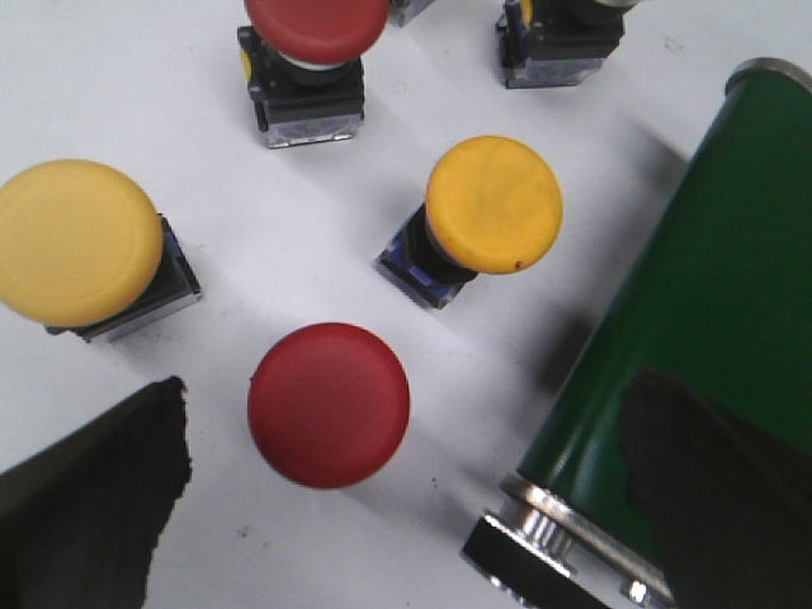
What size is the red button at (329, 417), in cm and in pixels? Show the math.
Actual size: about 3.9 cm
Opposite edges: (329, 322), (329, 489)
Size in the image = 489 - 322 = 167 px
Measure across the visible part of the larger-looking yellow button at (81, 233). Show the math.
Actual size: about 3.8 cm
Opposite edges: (81, 160), (81, 326)
Size in the image = 326 - 160 = 166 px
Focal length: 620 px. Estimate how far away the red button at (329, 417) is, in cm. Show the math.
Distance = focal length * actual size / size in the image = 620 * 3.9 / 167 = 14.5 cm
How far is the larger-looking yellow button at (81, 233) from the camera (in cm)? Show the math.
Distance = focal length * actual size / size in the image = 620 * 3.8 / 166 = 14.2 cm
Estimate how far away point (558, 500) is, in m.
0.16
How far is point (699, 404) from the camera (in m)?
0.09
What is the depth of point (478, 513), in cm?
22.5
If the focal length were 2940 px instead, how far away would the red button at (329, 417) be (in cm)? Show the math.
Distance = focal length * actual size / size in the image = 2940 * 3.9 / 167 = 68.7 cm
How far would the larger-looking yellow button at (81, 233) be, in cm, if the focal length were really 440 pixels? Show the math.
Distance = focal length * actual size / size in the image = 440 * 3.8 / 166 = 10.1 cm
